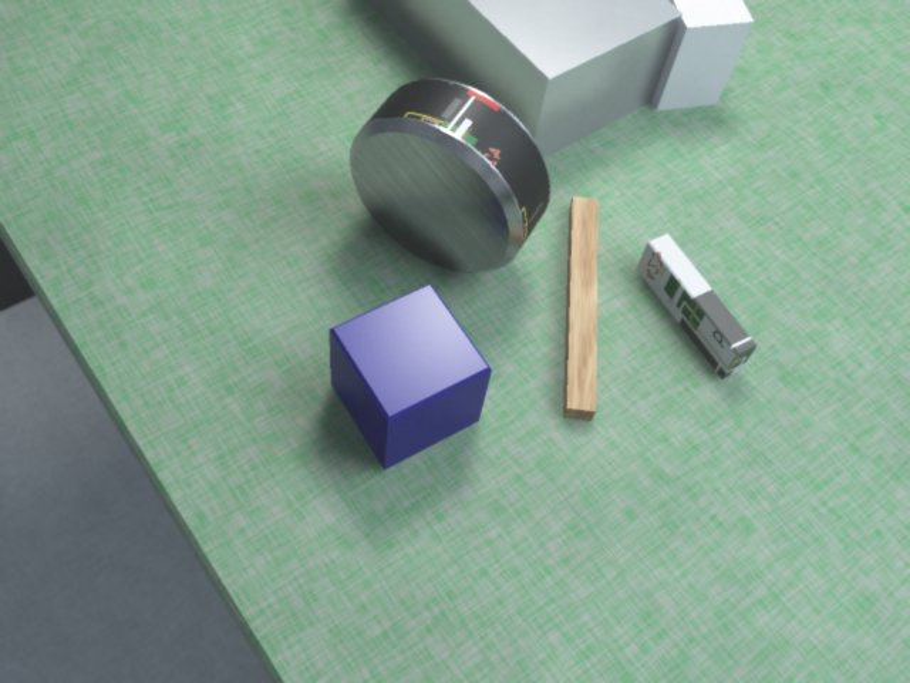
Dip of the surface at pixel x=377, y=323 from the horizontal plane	0 deg
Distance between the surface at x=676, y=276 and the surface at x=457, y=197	108 millimeters
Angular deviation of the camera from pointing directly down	32 deg
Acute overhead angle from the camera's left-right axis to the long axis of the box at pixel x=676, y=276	61 deg
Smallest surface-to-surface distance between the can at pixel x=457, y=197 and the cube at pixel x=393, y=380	36 millimeters
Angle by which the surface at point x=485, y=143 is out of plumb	67 deg
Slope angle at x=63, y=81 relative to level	0 deg
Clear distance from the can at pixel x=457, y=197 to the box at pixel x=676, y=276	51 millimeters
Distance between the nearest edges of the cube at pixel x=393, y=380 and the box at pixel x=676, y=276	108 millimeters
